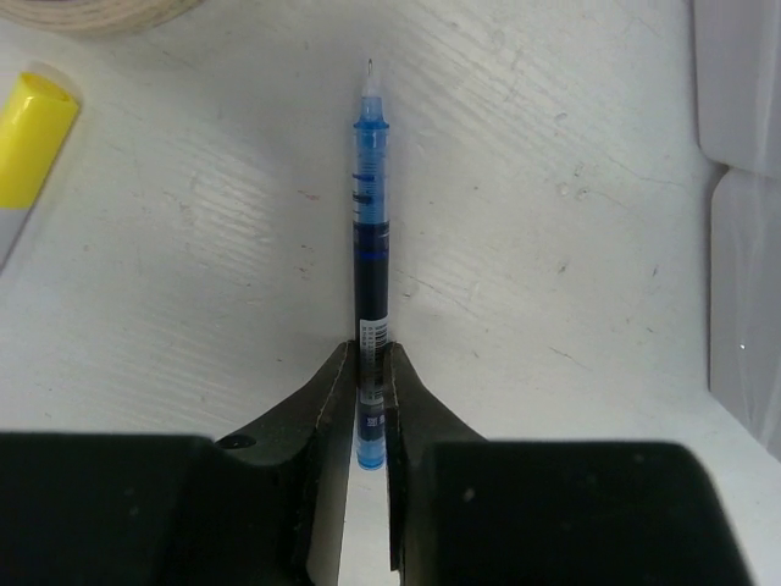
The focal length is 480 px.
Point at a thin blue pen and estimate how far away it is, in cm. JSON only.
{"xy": [370, 204], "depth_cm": 12.3}
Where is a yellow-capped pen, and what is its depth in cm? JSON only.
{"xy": [39, 115], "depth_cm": 10.5}
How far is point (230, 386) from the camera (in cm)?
15.1
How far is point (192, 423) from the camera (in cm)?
15.5
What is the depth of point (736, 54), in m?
0.107
